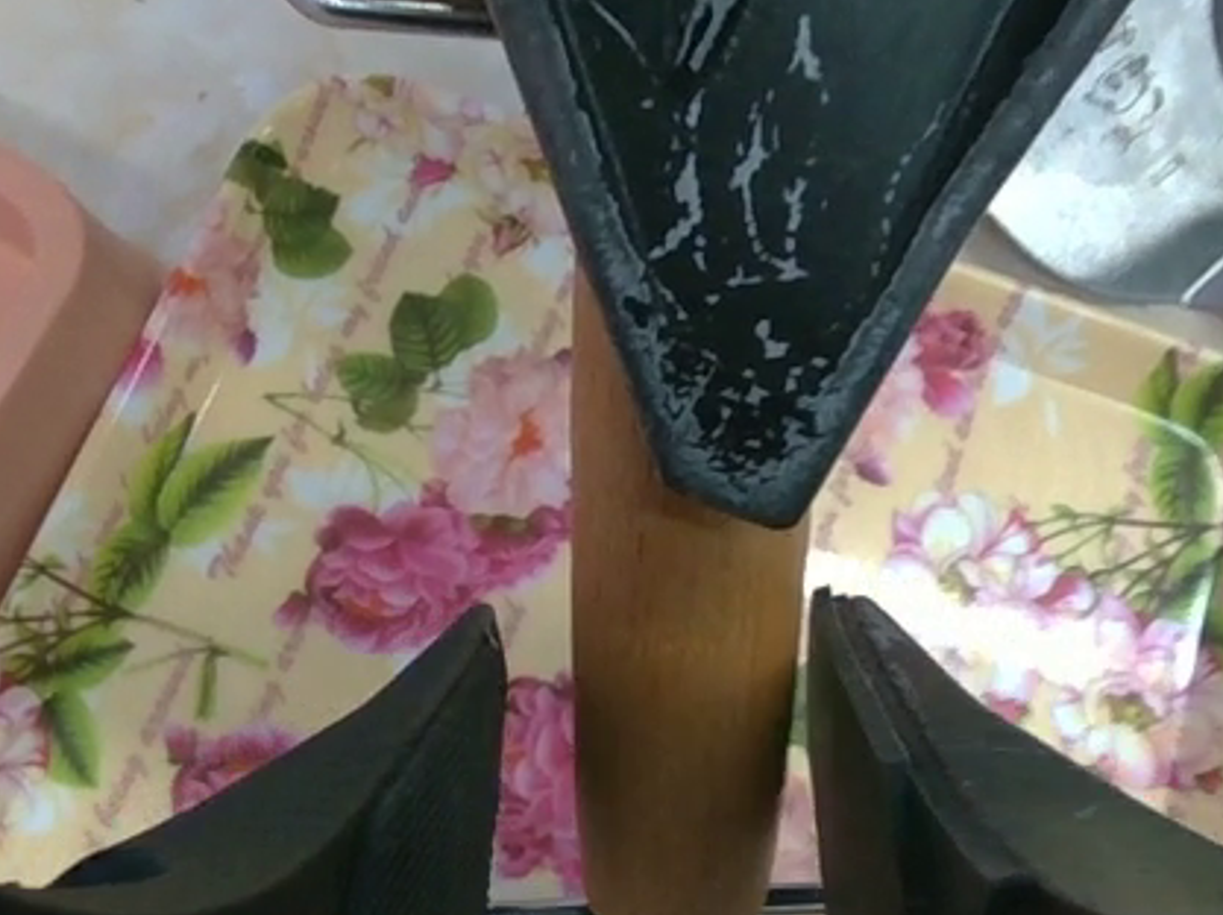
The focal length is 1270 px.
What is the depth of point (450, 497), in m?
0.239
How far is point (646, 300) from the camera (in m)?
0.090
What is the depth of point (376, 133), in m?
0.254
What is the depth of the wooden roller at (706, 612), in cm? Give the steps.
Actual size ~ 2.2 cm
Edges: (573, 612), (802, 612)
Apparent size = 802 - 573 = 229 px
Distance = focal length * actual size / apparent size = 1270 * 2.2 / 229 = 12.2 cm
